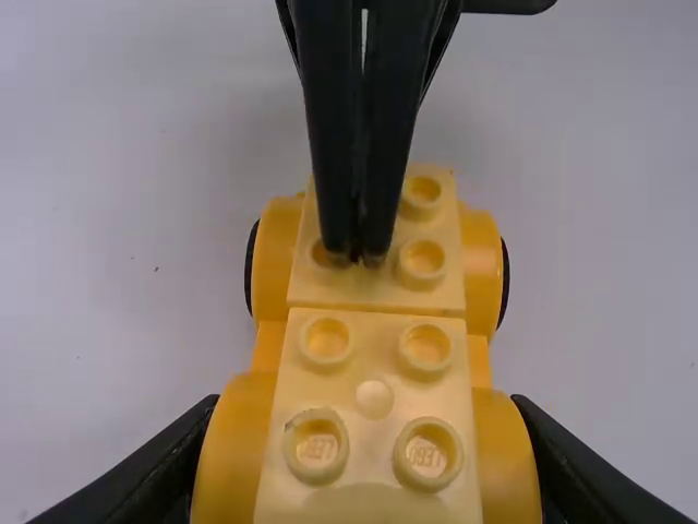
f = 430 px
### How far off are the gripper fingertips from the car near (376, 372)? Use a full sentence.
Right now, the car near (376, 372) is 1.2 inches from the gripper tips.

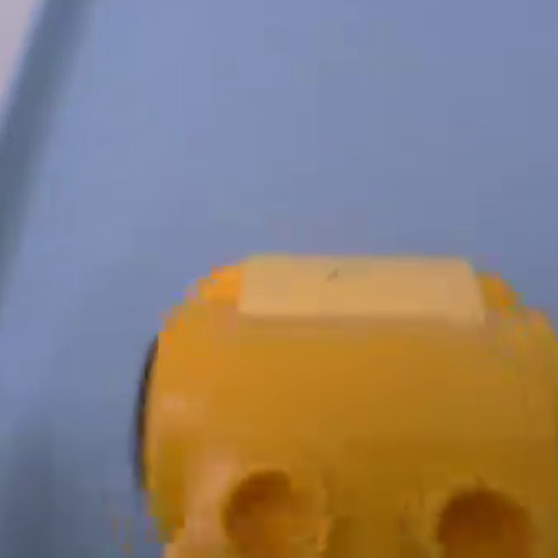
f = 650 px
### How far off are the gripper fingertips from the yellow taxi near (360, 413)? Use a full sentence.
Right now, the yellow taxi near (360, 413) is 1.2 inches from the gripper tips.

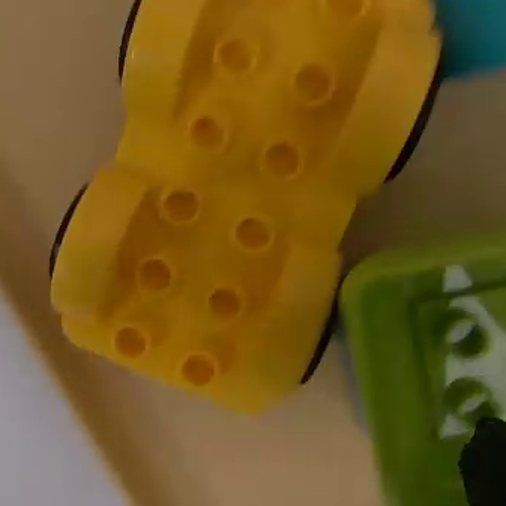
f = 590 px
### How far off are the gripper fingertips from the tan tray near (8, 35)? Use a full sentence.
Right now, the tan tray near (8, 35) is 4.3 inches from the gripper tips.

